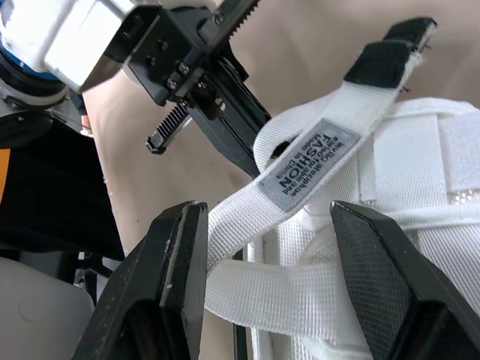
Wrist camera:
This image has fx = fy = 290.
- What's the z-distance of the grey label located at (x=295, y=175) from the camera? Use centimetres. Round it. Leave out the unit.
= 10
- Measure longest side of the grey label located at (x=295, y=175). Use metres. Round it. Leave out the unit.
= 0.03
